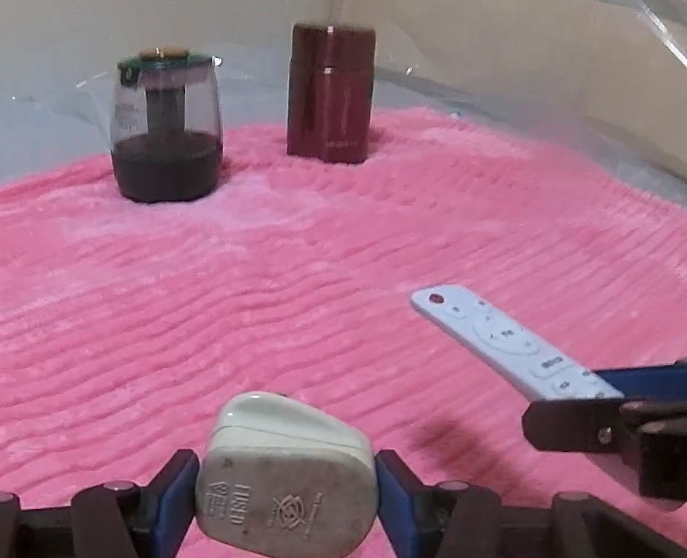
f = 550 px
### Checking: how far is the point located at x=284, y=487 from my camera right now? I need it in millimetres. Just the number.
133

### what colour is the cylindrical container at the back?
It's dark red, close to maroon.

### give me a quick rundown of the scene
A ribbed, fluffy cloth covers the surface, with a clear pitcher of dark liquid and a cylindrical container standing at the back. In the foreground, one gripper holds a rounded object with embossed markings, and another jaw at the right has a remote control.

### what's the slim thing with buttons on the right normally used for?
It's a remote control, used to operate a device such as a TV from a distance.

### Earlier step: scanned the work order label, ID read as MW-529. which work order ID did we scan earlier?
MW-529

